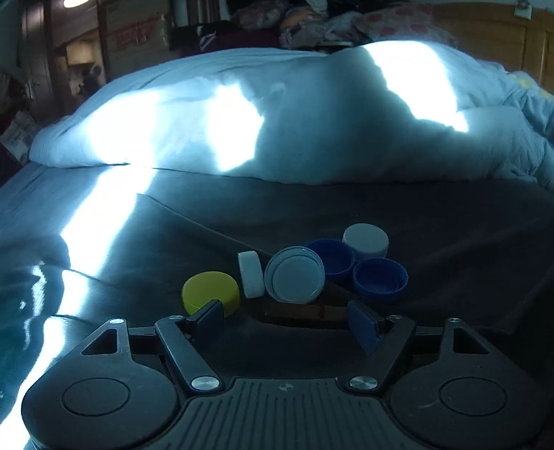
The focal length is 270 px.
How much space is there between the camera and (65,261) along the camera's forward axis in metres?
0.218

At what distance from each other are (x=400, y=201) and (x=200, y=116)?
291 mm

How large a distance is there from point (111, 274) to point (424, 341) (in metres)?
0.233

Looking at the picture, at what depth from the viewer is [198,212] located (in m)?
0.281

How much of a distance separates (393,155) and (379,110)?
0.058 metres

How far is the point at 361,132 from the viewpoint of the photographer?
29.9cm

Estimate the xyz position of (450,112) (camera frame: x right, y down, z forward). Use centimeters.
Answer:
(23.5, -15.8, 28.8)

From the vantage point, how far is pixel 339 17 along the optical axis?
3.754 ft

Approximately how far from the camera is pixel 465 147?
0.278m

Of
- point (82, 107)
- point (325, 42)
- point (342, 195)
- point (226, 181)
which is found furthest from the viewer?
point (325, 42)

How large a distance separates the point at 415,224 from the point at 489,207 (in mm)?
117

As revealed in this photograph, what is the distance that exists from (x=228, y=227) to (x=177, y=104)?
0.249 m

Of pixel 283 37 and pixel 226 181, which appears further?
pixel 283 37

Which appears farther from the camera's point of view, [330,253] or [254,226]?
[254,226]

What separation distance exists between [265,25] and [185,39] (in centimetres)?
46.6

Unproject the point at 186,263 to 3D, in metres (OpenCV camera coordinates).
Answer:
(-0.075, 0.032, 0.214)

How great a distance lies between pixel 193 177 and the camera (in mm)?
355

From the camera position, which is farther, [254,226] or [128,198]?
[128,198]

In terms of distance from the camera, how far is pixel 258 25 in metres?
1.224

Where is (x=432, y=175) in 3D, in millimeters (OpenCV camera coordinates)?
(199, -66, 299)

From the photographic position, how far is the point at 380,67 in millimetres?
310

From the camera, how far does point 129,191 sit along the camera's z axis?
0.329 metres

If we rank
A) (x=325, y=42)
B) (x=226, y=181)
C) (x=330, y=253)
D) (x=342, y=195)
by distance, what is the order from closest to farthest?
(x=330, y=253)
(x=342, y=195)
(x=226, y=181)
(x=325, y=42)
